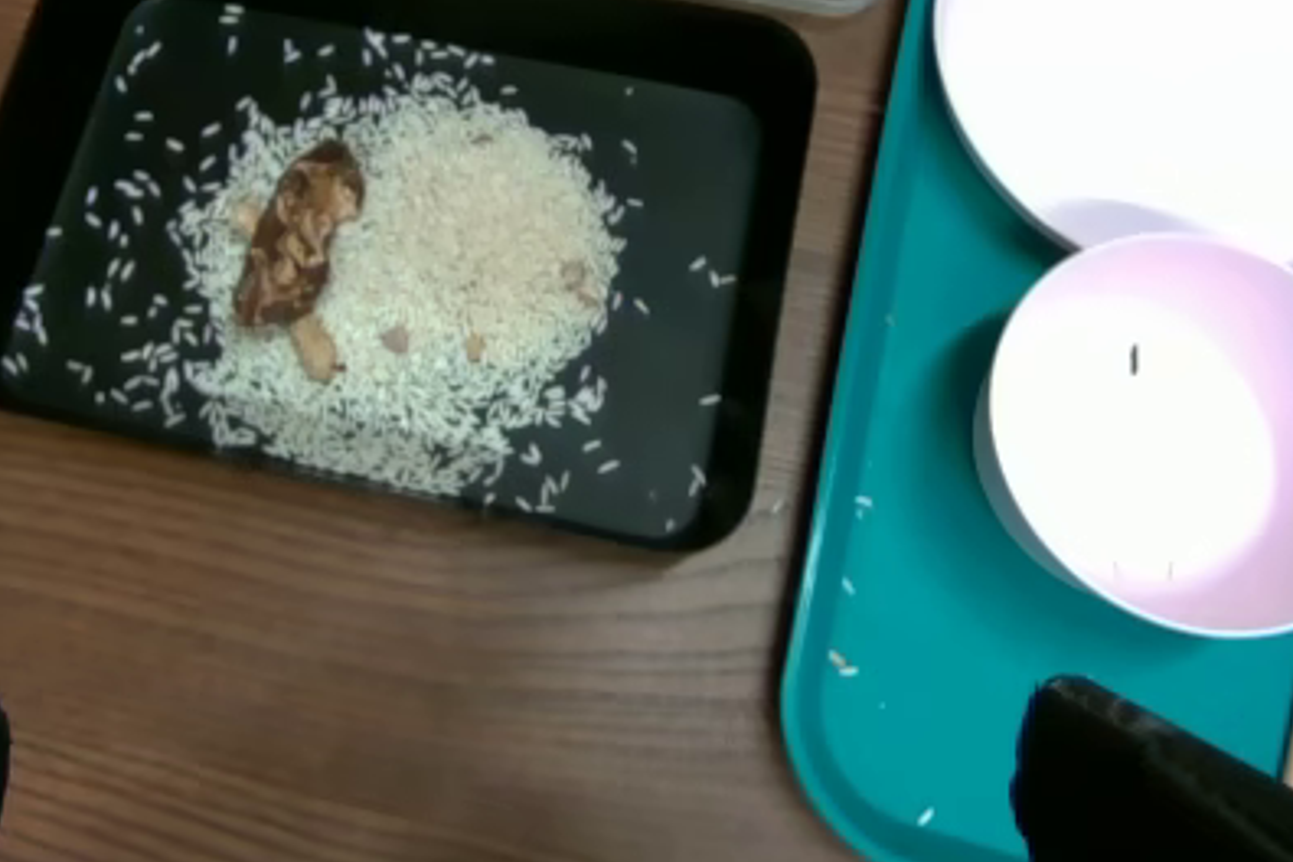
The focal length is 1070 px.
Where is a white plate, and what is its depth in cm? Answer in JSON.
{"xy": [1206, 40], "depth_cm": 38.6}
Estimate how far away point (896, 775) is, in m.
0.324
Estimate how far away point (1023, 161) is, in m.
0.372
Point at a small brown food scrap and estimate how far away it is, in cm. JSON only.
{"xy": [311, 207], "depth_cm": 36.6}
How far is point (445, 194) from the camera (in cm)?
38.0
